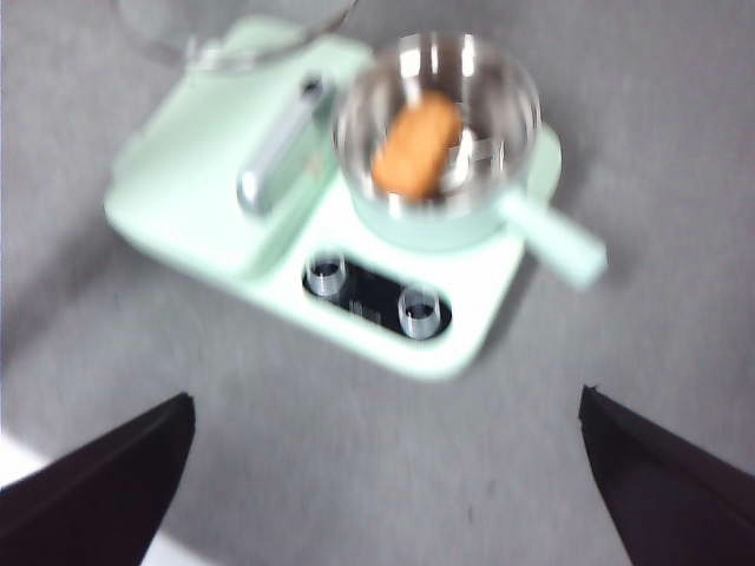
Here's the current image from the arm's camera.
Compared with the fingertips, the orange-brown potato sits off to the side by 1.5 cm right.
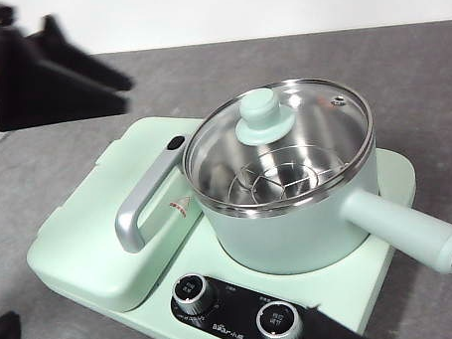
Compared with the fingertips, the lid sits off to the side by 8.8 cm right.
